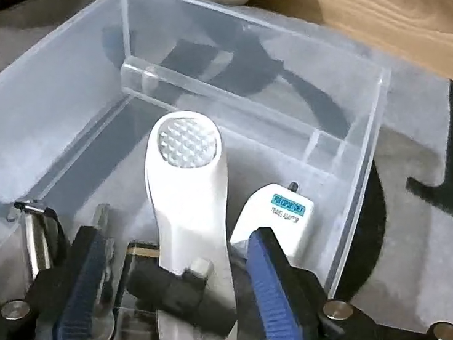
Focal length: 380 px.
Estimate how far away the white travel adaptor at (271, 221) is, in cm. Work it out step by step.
Real span ≈ 3.0 cm
Endpoints: (240, 213), (307, 231)
Apparent span = √((307 − 240)² + (231 − 213)²) = 69 px
Distance = focal length × real span ÷ apparent span = 380 × 3.0 ÷ 69 = 16.5 cm
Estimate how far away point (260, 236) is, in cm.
10.9
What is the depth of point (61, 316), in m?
0.076
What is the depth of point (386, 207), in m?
0.198
